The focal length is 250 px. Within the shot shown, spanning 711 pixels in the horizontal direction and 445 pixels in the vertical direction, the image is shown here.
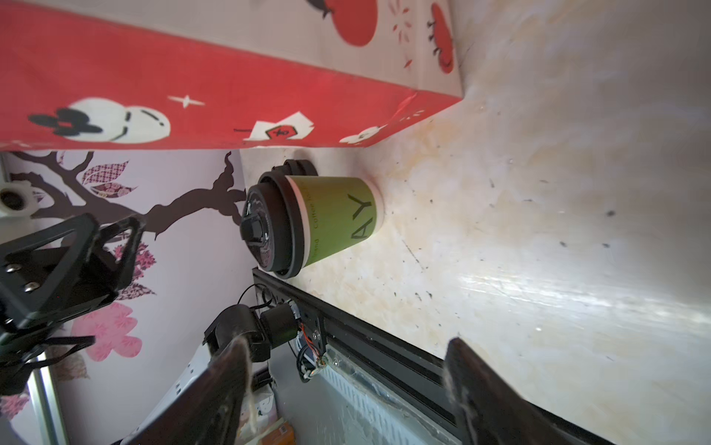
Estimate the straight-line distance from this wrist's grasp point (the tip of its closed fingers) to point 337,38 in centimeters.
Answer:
12.1

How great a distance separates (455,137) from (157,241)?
71.6 cm

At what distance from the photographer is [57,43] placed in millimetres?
65

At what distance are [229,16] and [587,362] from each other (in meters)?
0.24

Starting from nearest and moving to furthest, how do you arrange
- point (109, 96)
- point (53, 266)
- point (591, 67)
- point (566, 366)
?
1. point (109, 96)
2. point (591, 67)
3. point (566, 366)
4. point (53, 266)

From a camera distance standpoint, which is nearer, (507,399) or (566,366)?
(507,399)

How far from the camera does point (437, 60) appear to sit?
0.513 ft

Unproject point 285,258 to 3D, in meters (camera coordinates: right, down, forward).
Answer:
(-0.047, 0.034, 0.195)

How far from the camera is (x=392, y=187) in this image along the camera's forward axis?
247 mm

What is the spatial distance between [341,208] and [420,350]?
0.16 m

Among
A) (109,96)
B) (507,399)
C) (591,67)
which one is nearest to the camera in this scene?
(507,399)

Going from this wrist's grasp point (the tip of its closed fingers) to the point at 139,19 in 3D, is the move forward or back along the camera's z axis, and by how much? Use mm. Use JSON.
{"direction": "back", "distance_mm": 27}

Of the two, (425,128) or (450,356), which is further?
(425,128)

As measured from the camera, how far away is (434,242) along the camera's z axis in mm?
216

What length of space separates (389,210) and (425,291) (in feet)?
0.26

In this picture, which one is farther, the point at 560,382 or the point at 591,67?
the point at 560,382

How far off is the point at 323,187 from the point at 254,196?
59 millimetres

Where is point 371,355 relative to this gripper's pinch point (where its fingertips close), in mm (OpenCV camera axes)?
(34, 120, 221)

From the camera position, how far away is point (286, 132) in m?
0.14

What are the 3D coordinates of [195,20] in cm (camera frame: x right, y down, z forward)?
(-4.5, -5.4, 7.5)

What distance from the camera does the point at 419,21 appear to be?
0.14m

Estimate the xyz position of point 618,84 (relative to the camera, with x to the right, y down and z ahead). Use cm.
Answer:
(13.2, -5.7, 12.0)

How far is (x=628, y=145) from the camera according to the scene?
12.0cm

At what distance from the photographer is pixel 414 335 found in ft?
0.82

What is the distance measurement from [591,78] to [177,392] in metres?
0.56

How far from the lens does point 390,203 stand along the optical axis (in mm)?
253

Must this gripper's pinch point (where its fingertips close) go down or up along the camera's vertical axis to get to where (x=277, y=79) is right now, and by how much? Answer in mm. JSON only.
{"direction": "up", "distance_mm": 101}
